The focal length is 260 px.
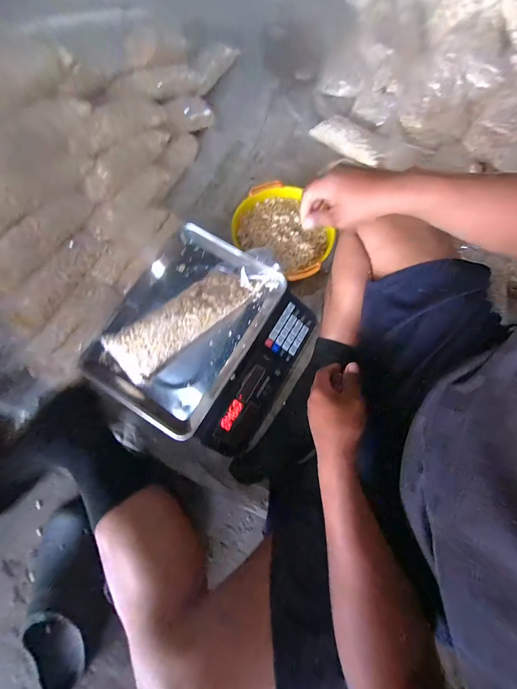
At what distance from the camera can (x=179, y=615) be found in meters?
0.367

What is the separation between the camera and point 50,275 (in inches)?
19.39

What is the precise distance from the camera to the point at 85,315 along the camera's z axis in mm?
524

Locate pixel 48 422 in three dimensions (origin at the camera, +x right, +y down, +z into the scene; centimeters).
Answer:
(-39.6, 14.8, 48.5)

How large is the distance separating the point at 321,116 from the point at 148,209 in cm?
59.1

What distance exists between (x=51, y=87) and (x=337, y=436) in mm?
753

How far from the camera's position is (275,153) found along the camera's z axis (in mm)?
668

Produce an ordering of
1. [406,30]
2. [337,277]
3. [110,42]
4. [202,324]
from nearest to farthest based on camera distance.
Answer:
1. [202,324]
2. [337,277]
3. [406,30]
4. [110,42]

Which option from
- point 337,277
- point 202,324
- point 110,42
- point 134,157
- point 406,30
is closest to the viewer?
point 202,324

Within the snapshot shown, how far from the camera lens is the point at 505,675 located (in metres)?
0.145

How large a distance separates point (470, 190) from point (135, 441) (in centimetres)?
66.0

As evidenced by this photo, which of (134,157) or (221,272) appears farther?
(134,157)

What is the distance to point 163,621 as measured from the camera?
355 millimetres

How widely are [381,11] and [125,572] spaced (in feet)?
4.444

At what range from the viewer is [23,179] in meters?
0.520

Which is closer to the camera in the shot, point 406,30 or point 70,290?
point 70,290

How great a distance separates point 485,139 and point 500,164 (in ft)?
0.221

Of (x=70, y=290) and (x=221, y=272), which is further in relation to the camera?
(x=70, y=290)

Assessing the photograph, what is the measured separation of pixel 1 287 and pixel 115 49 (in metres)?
1.173

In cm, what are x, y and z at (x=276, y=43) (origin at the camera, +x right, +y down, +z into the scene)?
(4.7, -79.4, 67.7)

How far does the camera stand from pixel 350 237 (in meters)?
0.472

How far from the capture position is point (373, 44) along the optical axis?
2.114 ft

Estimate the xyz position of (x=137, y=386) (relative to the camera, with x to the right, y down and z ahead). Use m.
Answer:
(-0.204, 0.072, 0.434)
